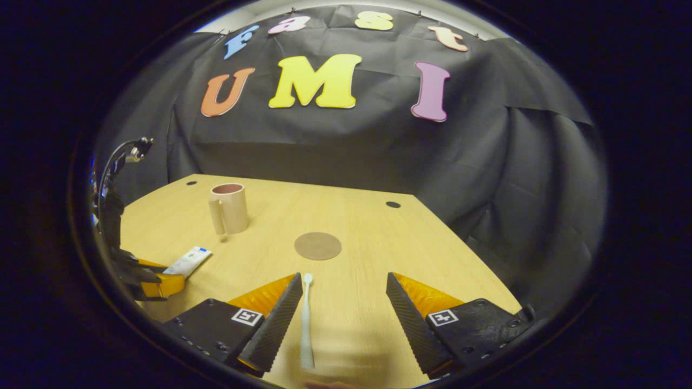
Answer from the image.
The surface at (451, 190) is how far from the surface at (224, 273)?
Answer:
Roughly 0.798 m
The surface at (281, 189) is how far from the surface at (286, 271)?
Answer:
Roughly 0.424 m
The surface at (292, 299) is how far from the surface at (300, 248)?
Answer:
Roughly 0.198 m
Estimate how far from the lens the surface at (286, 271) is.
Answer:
Roughly 0.241 m
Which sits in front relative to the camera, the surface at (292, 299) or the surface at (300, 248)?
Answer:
The surface at (292, 299)
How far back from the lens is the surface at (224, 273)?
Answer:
Roughly 0.200 m
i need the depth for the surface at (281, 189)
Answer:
Roughly 0.603 m
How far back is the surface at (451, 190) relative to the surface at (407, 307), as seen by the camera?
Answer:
Roughly 0.559 m
